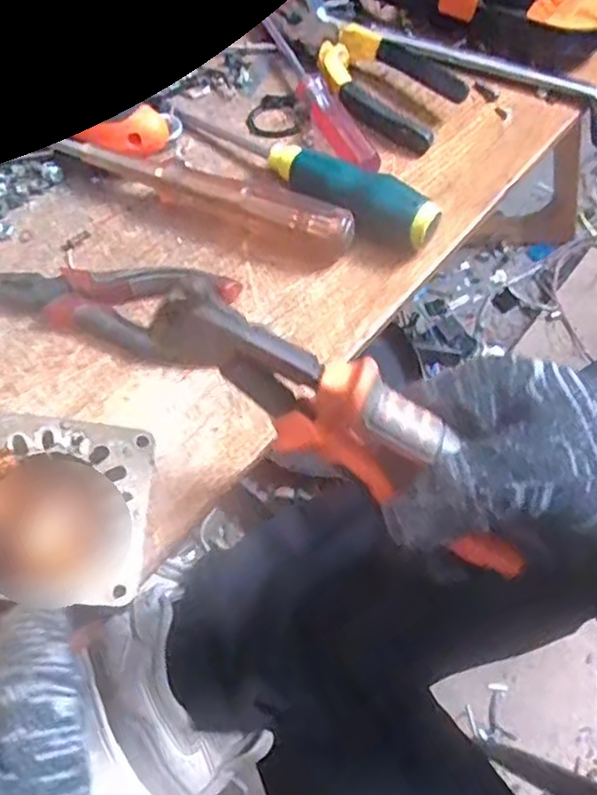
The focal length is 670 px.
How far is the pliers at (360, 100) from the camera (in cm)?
42.9
